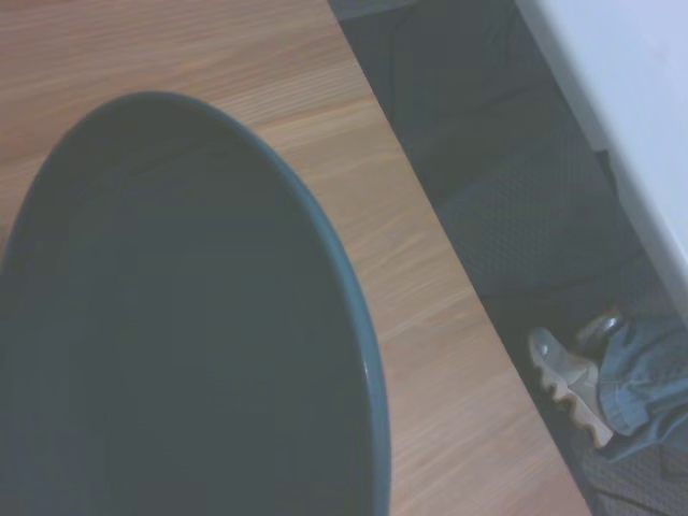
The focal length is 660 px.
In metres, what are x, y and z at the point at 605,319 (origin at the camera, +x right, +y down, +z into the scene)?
(0.475, 0.106, 1.202)

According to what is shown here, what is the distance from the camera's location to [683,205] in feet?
1.541

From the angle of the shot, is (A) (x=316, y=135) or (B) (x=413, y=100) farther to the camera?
(B) (x=413, y=100)

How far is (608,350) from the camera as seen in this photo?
3.833 ft

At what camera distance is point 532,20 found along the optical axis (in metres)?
0.485

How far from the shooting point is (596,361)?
119.0 cm

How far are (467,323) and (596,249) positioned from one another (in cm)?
97.4

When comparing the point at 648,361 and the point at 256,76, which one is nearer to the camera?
the point at 256,76

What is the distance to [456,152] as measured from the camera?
1.143 m

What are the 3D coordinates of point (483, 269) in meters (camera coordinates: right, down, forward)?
(0.247, 0.014, 1.159)

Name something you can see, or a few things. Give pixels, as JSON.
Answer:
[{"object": "plate", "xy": [172, 324]}]

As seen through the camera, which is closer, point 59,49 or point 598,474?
point 59,49

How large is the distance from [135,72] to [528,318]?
0.980 metres

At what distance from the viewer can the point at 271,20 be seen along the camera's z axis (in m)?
0.395

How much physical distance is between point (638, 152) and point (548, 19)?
0.373 ft

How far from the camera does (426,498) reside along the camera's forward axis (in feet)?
1.132

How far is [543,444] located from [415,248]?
134 millimetres

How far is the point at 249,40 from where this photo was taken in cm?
38.6
